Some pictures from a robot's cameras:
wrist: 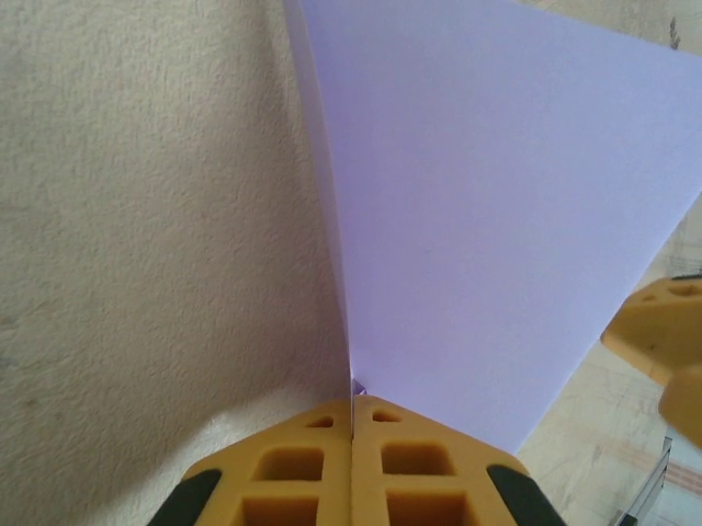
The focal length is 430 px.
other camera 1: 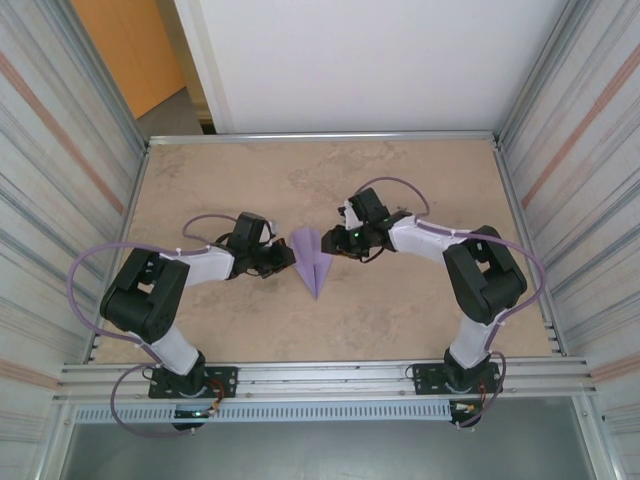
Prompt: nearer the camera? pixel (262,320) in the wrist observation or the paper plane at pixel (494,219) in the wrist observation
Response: Pixel (262,320) in the wrist observation.

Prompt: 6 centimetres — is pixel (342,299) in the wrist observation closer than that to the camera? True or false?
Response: False.

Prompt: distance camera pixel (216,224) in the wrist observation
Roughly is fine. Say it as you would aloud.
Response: Nine centimetres.

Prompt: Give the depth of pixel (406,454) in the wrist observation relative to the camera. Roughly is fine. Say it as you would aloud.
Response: Seven centimetres.

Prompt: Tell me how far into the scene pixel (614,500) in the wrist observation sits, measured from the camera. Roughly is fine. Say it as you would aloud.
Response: Forty-two centimetres.

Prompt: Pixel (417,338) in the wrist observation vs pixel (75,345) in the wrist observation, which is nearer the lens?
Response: Pixel (75,345) in the wrist observation.

